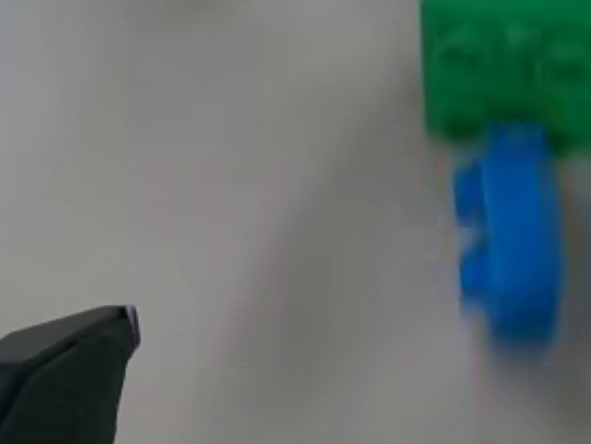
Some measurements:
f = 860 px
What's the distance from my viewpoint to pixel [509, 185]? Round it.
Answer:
Depth: 14 centimeters.
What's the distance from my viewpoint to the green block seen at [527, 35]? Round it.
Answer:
Depth: 14 centimeters.
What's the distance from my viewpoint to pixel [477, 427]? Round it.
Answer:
Depth: 13 centimeters.
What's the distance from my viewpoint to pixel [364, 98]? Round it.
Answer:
Depth: 18 centimeters.
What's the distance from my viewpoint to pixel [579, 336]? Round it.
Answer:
Depth: 14 centimeters.
